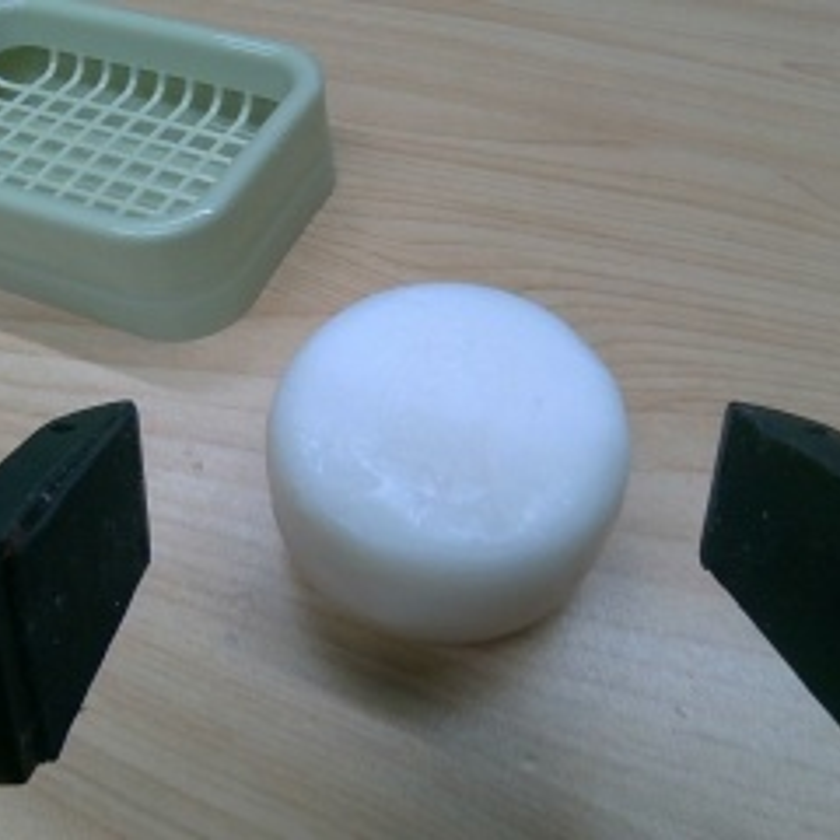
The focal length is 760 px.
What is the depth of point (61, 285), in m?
0.190
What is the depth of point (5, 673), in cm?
6.5
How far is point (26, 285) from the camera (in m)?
0.197
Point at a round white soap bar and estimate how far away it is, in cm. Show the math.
Pixel: (449, 456)
Edges: (267, 463), (628, 463)
Span in the image = 628 − 267 = 361 px
Real span ≈ 6.2 cm
Depth = focal length × real span / span in the image = 760 × 6.2 / 361 = 13.1 cm
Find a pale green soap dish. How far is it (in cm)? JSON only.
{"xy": [85, 162], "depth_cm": 20.9}
